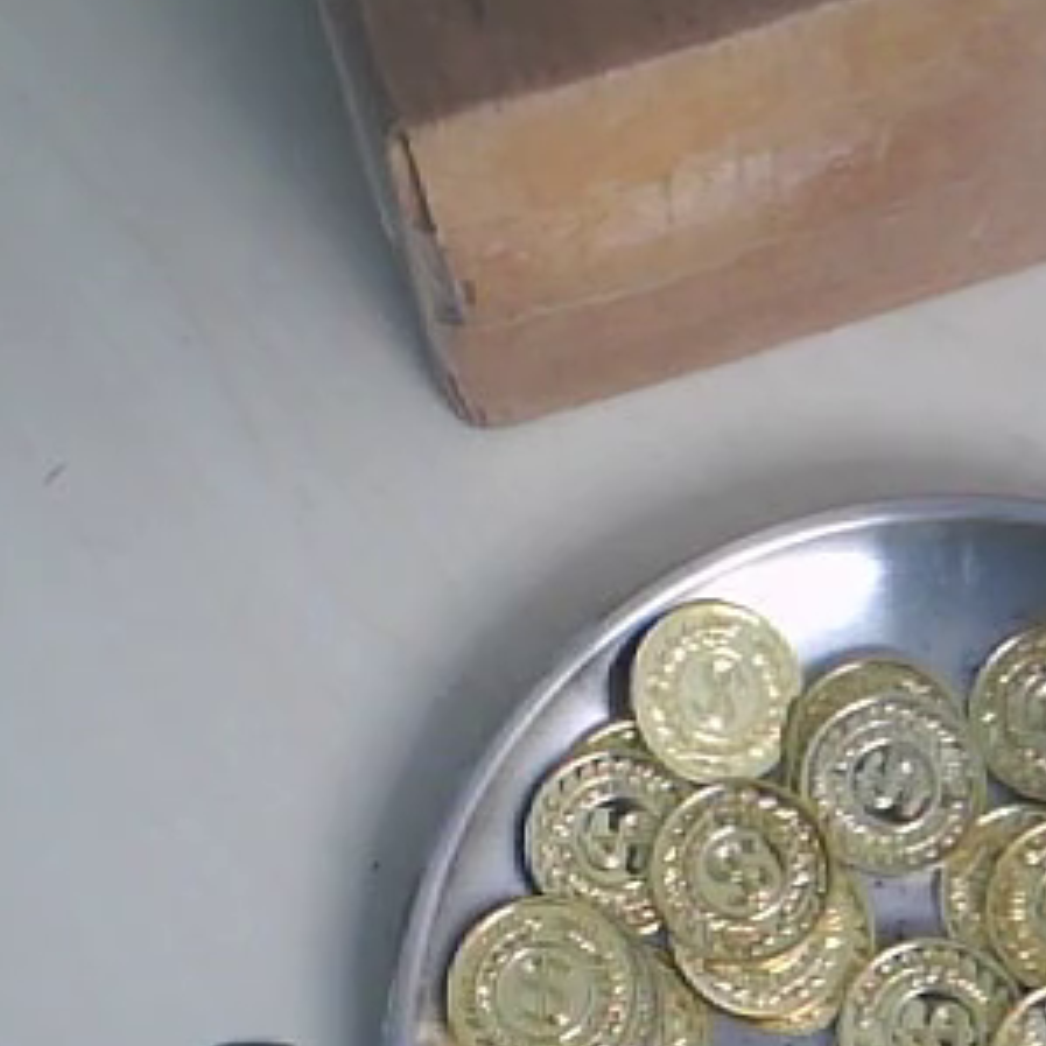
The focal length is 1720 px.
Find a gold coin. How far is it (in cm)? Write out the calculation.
Pixel: (711, 669)
Edges: (715, 603), (715, 778)
Size in the image = 778 - 603 = 175 px
Physical size ≈ 3.3 cm
Depth = focal length · physical size / size in the image = 1720 · 3.3 / 175 = 32.4 cm
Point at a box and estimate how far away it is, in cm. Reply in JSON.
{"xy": [673, 145], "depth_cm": 26.5}
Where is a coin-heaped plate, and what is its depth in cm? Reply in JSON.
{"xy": [932, 578], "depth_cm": 32.8}
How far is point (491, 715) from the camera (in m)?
0.333
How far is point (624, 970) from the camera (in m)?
0.308
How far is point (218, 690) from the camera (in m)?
0.335
